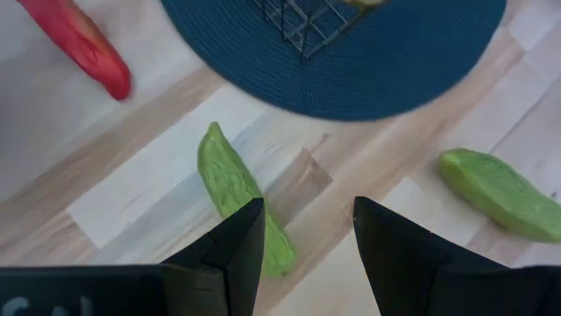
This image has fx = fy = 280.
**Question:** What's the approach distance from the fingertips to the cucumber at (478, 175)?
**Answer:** The cucumber at (478, 175) is 5.0 in ahead.

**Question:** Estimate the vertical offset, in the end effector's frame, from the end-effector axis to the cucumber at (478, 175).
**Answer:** Move the gripper 1.5 in down.

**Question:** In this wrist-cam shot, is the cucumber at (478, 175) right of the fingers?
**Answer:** Yep

